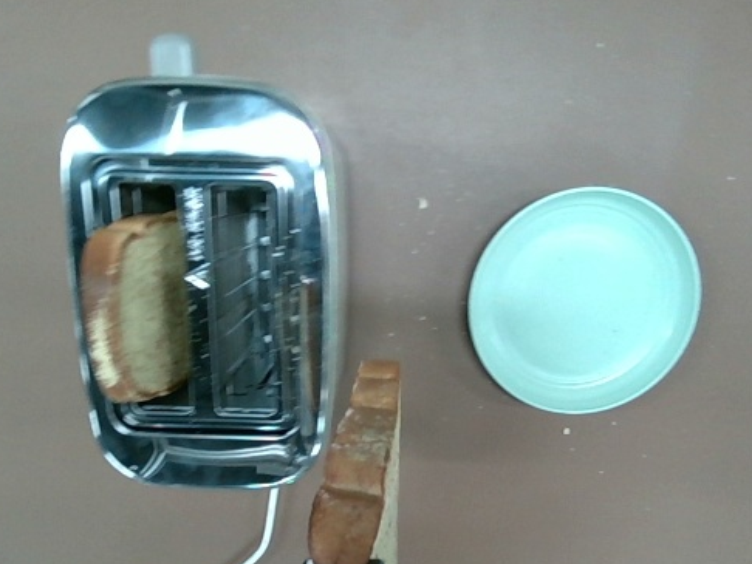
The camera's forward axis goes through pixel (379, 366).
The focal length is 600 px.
**Question:** Express the location of the toaster relative to the camera as a 3D vector in millimetres, with the axes being x right, y up, z backward.
**Answer:** (-87, 118, -329)

